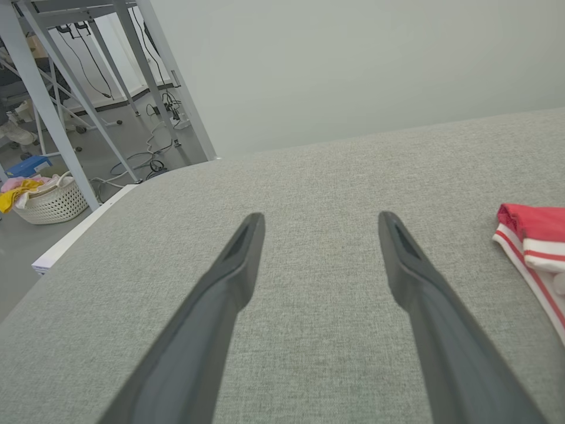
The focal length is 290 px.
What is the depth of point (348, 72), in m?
0.570
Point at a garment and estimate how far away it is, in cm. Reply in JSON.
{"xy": [7, 198], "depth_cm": 103.2}
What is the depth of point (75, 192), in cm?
112.8
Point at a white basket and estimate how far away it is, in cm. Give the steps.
Position in the image: (57, 205)
Edges: (42, 193), (61, 221)
Size in pixels = √((61 - 42)² + (221 - 193)²) = 34 px
Actual size ≈ 12.8 cm
Depth = focal length × actual size / size in pixels = 290 × 12.8 / 34 = 109.2 cm
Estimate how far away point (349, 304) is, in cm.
18.7
